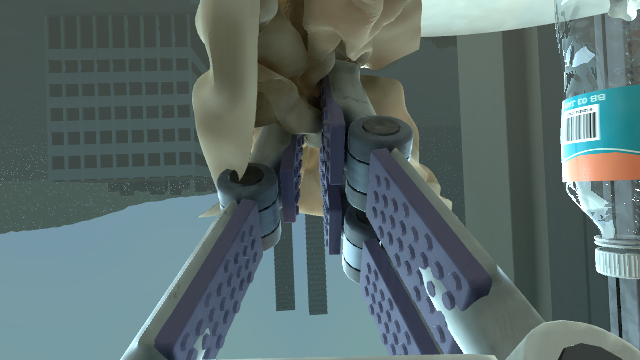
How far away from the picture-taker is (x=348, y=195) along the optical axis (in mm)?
96

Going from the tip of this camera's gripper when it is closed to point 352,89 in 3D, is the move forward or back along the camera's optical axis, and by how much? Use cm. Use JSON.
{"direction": "back", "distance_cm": 2.1}

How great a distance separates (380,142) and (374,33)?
0.127 ft

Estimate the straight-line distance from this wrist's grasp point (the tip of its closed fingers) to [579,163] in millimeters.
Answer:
200

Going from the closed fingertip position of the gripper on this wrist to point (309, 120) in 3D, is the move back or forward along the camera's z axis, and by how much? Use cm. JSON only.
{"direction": "back", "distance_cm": 2.2}

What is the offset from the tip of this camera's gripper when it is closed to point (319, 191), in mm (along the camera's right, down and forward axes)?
(3, 18, 61)

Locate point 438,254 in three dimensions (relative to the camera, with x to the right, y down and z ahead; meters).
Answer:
(0.018, 0.011, 0.060)

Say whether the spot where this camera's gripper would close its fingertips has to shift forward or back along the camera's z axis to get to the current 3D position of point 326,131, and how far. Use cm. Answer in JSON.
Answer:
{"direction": "back", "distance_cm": 3.0}

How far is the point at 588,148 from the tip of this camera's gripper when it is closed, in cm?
19.8

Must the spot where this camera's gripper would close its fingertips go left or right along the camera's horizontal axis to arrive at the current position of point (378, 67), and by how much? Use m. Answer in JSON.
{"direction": "right", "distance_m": 0.025}

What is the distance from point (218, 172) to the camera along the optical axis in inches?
3.93

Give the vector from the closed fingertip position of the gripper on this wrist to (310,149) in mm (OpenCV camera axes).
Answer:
(-2, -2, 55)

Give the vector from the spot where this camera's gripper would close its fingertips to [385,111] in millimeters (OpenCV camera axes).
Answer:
(26, -12, 10)

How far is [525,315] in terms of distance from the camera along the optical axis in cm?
5.3

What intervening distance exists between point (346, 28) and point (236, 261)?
60 millimetres

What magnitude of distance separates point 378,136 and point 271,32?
0.121ft

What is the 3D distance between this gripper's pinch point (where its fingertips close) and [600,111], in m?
0.200

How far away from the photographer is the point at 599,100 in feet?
0.760

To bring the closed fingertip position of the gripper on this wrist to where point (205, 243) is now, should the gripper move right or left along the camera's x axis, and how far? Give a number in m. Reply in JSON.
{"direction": "left", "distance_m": 0.020}

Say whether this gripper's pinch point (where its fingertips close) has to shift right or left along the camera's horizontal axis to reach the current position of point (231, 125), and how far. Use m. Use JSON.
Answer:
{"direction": "left", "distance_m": 0.018}
